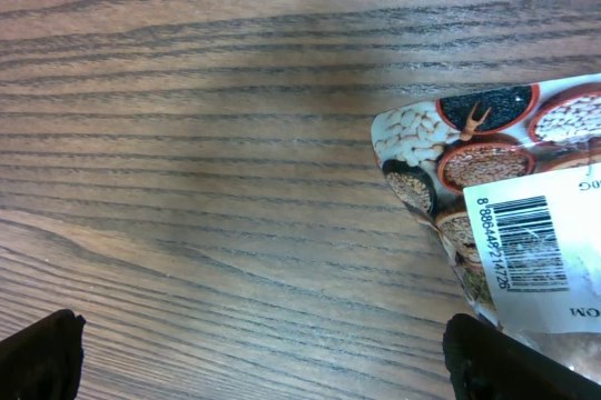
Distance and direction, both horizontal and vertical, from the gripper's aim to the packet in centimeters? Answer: 5.9 centimetres to the right, 4.2 centimetres up
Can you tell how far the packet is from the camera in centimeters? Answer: About 9.2 centimetres
